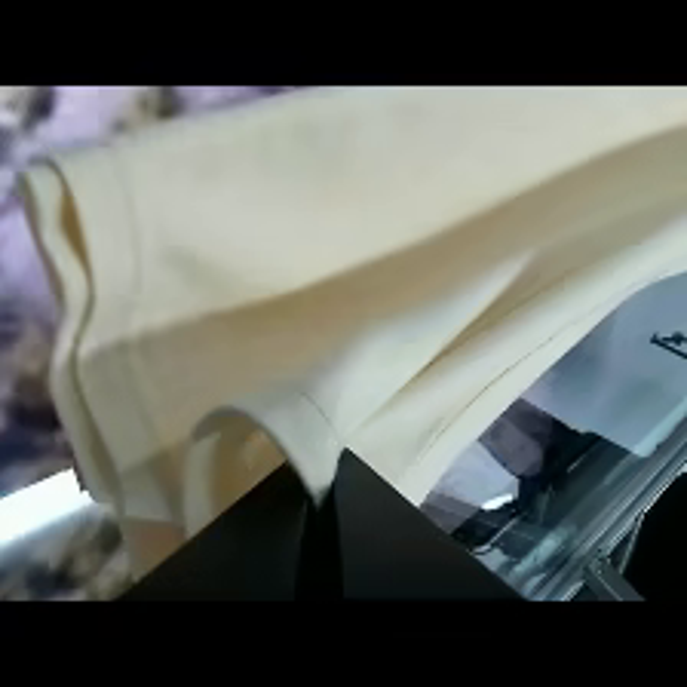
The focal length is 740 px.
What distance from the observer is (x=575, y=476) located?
0.633m

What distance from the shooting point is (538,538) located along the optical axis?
1.923 ft

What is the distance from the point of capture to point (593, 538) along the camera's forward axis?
0.709 metres

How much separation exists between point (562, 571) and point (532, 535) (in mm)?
123

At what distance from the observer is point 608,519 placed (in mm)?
728

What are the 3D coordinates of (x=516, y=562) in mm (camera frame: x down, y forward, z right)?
(161, 572, 153)

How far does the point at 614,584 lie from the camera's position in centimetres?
67.0

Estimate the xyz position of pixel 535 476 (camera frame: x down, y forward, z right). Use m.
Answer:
(0.095, 0.572, 0.167)

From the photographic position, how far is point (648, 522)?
2.579ft

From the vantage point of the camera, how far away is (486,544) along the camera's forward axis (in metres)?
0.552

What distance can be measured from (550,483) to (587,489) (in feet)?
0.188

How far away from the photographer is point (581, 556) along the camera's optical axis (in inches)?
27.20

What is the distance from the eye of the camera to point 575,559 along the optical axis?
688 millimetres

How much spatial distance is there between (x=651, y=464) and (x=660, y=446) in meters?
0.022

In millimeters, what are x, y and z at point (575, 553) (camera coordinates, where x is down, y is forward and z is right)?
(186, 689, 238)
